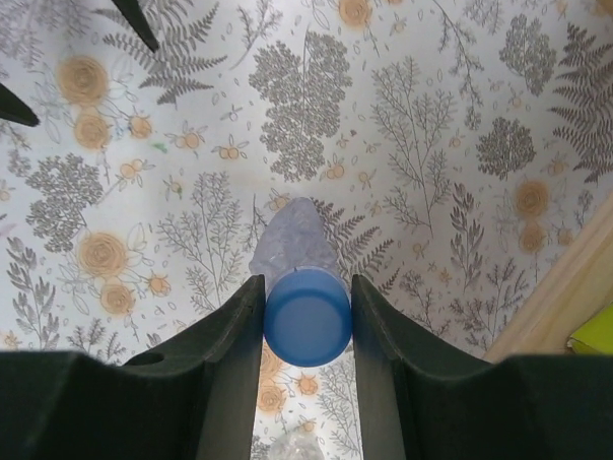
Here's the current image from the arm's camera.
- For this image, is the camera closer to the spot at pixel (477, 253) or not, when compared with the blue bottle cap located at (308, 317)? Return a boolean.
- False
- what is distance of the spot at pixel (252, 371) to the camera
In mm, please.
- Around 113 mm.
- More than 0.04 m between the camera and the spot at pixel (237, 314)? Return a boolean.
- True
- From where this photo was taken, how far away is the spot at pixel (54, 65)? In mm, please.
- Around 326 mm.
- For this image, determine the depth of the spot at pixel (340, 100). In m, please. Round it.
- Around 0.36 m.
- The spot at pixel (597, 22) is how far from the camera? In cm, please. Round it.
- Around 38 cm.
